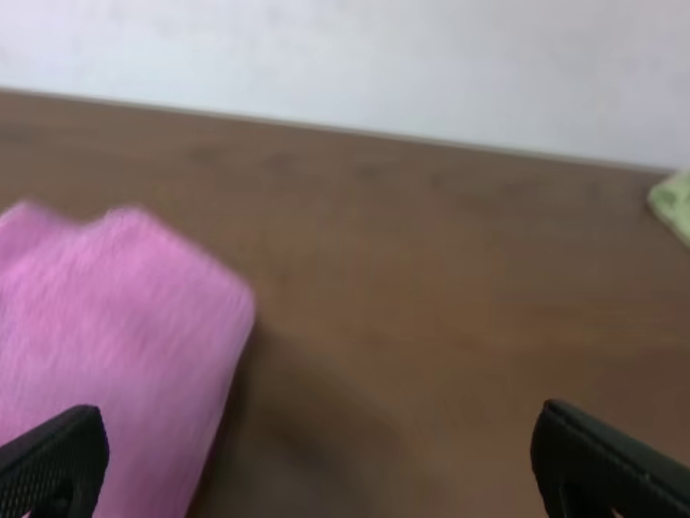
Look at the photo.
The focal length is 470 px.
Operator: Please report the distance between the lens and the pink cloth at column 143, row 360. [m] Format: JSON
Robot: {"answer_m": 0.232}
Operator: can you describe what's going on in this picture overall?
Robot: a gripper with two black ridged fingers is over a brown, wood-like surface, with a fuzzy cloth lying on the left and a bit of something else just showing at the right edge. a pale whitish area runs across the top, and the whole shot is a bit blurry.
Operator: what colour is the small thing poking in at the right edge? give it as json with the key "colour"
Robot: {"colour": "light green"}
Operator: Tell me how far it is between the pink cloth at column 143, row 360 and the spot at column 664, row 167. [m] Format: JSON
Robot: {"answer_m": 0.826}
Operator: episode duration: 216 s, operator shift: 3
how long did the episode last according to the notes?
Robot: the episode lasted 216 s.
Operator: Straight-line distance, the spot at column 140, row 448 to the spot at column 12, row 223 in m? Format: JSON
Robot: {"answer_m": 0.140}
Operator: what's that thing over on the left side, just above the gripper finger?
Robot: it looks like a soft, fuzzy pink cloth.
Operator: Taking 1 meter as the threshold, is the spot at column 361, row 242 beyond it from the camera? Format: JSON
Robot: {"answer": false}
